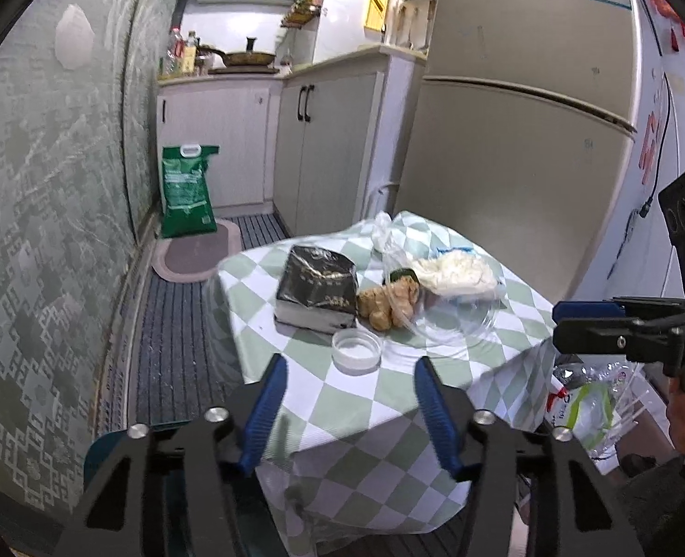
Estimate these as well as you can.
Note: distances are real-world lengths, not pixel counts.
Point [496, 231] and point [217, 164] sit about 1238 millimeters from each other.
Point [185, 348] and point [542, 86] sit about 912 millimeters from each other.
Point [500, 434] and point [593, 296] sit about 371 millimeters from each other.
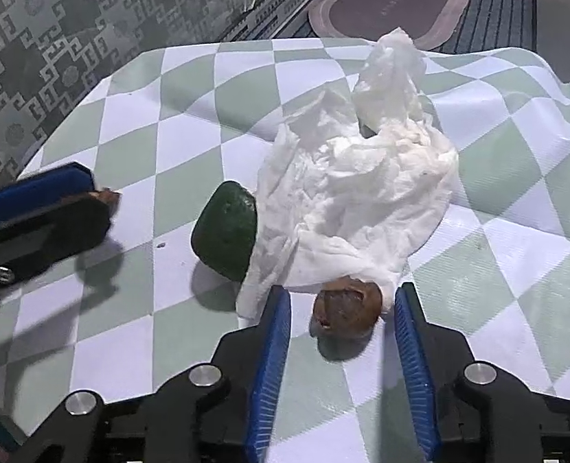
Point [340, 62] and point [525, 250] sit about 118 millimeters from each other.
Point [420, 189] and point [22, 236] sit about 126 millimeters from each other.
Point [106, 276] and point [286, 57] sit about 131 millimeters from each other.
